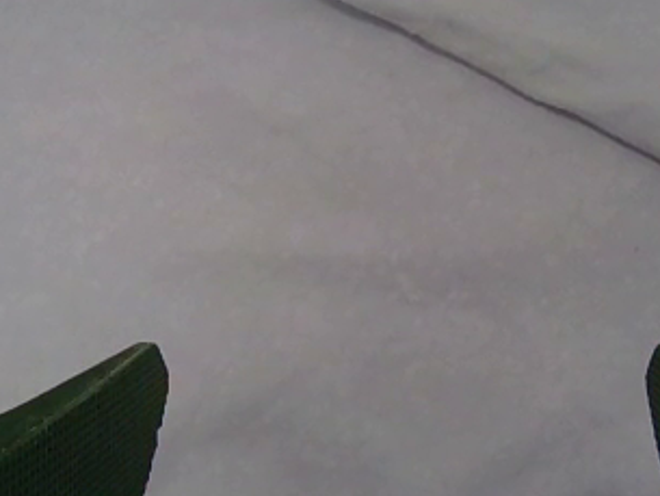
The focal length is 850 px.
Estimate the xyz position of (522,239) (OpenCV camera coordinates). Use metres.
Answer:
(0.055, -0.002, 0.240)

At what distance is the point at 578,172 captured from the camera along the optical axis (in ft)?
0.79

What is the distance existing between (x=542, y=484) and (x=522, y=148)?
95 millimetres

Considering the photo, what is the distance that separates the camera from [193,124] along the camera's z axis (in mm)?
257

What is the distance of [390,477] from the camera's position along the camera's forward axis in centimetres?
23.7

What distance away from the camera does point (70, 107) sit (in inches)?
10.33

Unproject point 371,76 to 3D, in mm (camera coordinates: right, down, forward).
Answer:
(12, -51, 252)

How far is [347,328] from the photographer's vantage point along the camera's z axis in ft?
0.80

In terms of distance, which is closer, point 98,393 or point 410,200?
point 98,393

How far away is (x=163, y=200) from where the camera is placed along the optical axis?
25.5cm

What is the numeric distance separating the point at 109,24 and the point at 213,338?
0.10m

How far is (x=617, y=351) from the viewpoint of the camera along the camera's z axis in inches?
9.14

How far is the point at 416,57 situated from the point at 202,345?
105mm

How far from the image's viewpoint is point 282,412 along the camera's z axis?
0.798 ft

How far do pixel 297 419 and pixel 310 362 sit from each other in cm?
1.6

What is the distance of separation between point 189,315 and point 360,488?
6.9 cm

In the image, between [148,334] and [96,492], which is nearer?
[96,492]

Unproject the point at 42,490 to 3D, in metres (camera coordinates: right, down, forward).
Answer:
(-0.034, 0.029, 0.104)

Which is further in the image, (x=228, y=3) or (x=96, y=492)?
(x=228, y=3)

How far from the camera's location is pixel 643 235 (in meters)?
0.24

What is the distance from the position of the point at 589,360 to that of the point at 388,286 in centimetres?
6.0
